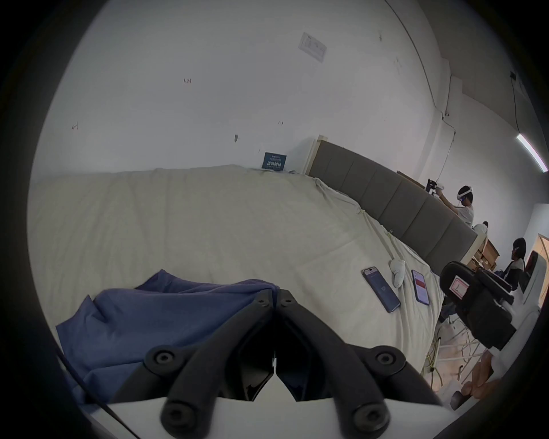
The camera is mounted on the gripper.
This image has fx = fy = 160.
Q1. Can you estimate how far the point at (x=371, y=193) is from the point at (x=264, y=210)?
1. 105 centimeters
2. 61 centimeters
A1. 2. 61 centimeters

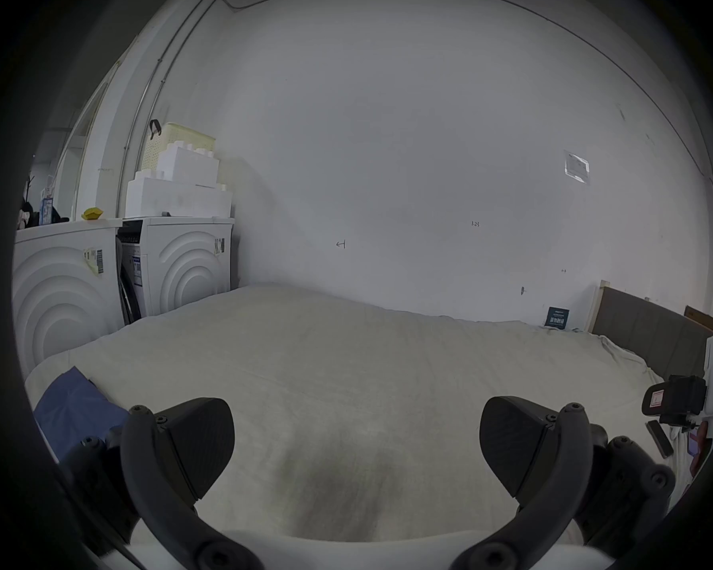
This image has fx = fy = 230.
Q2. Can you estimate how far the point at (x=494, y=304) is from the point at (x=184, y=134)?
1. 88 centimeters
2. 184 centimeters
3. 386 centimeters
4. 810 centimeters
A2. 2. 184 centimeters

